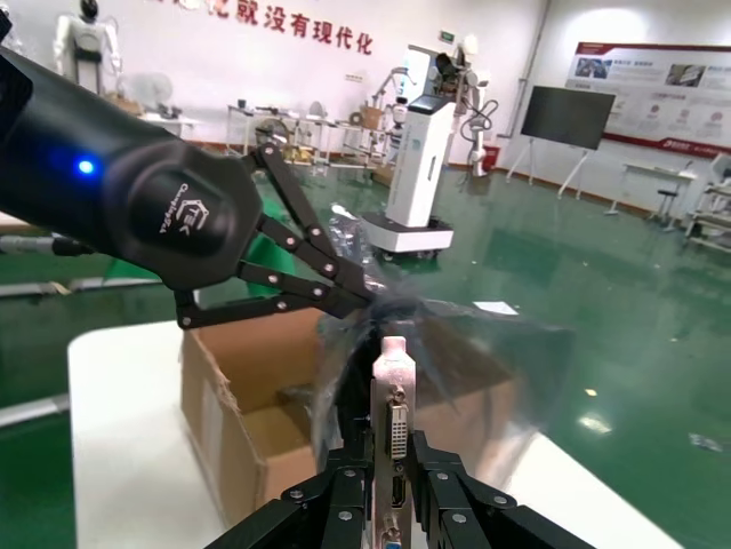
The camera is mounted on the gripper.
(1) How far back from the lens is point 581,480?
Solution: Looks like 59.5 cm.
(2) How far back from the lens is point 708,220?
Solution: Looks like 505.6 cm.
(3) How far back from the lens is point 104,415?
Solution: Looks like 56.6 cm.
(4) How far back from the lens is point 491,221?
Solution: Looks like 487.5 cm.
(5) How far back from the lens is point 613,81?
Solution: Looks like 578.8 cm.
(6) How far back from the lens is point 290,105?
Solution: Looks like 553.2 cm.
